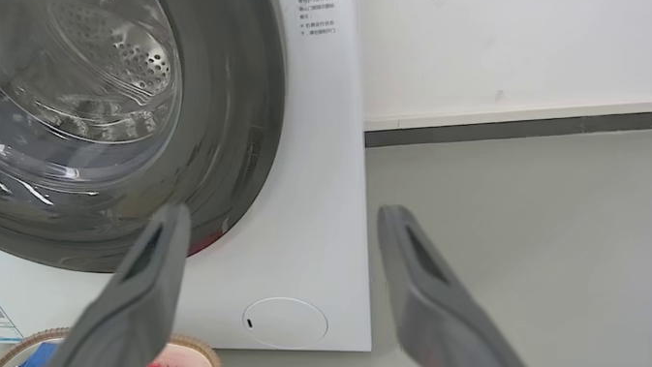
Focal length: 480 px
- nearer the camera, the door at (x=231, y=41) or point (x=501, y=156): The door at (x=231, y=41).
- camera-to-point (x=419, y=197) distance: 38.7 inches.
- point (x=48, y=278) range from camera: 23.8 inches.
